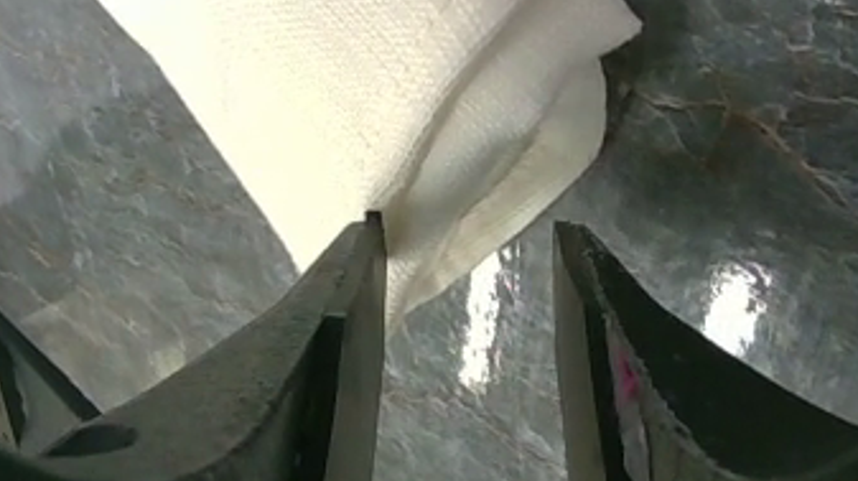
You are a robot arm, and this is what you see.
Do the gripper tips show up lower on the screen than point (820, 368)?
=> no
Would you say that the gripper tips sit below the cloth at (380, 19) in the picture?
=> yes
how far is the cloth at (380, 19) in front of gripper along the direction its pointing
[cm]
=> 1.4
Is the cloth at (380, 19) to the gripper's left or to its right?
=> left
